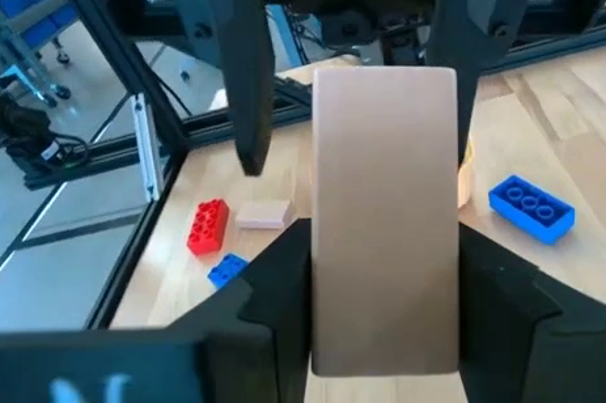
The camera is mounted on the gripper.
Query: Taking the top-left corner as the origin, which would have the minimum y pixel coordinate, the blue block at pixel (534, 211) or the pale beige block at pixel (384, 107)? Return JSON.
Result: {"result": "the pale beige block"}
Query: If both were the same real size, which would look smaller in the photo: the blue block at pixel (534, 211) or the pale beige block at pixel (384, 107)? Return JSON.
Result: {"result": "the blue block"}
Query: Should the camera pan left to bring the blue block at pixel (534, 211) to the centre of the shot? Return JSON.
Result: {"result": "no"}
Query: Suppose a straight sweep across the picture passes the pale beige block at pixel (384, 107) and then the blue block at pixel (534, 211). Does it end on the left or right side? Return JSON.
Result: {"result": "right"}
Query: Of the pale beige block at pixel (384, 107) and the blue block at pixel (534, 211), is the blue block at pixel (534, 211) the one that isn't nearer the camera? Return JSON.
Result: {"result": "yes"}
